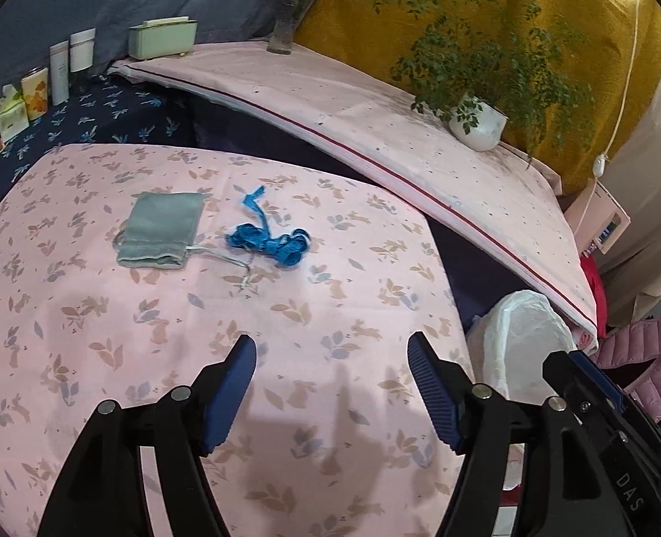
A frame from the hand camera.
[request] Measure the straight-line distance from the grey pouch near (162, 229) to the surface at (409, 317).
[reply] The actual distance between the grey pouch near (162, 229) and the surface at (409, 317) is close to 0.258 m.
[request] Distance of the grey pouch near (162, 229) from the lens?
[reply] The camera is separated from the grey pouch near (162, 229) by 0.232 m.
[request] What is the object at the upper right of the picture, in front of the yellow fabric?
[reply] A leafy green plant in a white pot.
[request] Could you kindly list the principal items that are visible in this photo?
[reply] The view includes a folded grey-green item, a blue bundle, a potted plant, a green box, several containers, a lined bin and black gripper jaws.
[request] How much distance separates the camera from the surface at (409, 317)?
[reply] The surface at (409, 317) appears at a camera distance of 0.268 m.
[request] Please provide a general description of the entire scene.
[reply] The photo shows an indoor space with a table covered by a pink cloth in a leaf pattern, on which a folded grey-green item and a bundle of blue material rest. Behind it is a pale pink-covered surface holding a potted plant, with various containers at the upper left and a bin with a white liner at the right. Black gripper jaws with dark blue pads extend into the foreground.
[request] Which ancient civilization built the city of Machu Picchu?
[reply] The Inca civilization.
